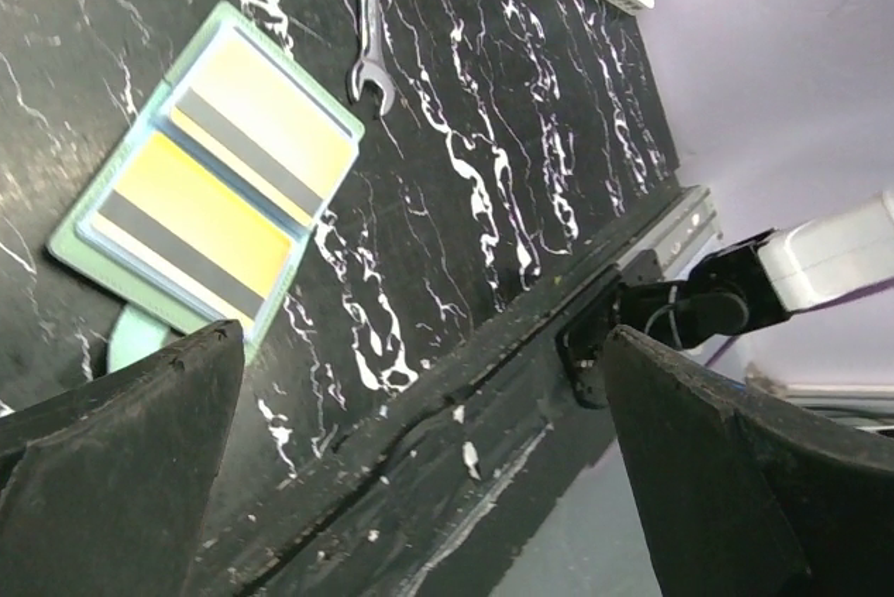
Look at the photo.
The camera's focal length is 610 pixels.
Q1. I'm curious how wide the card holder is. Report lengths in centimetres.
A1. about 10 centimeters

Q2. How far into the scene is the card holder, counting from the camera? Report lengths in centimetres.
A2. about 24 centimeters

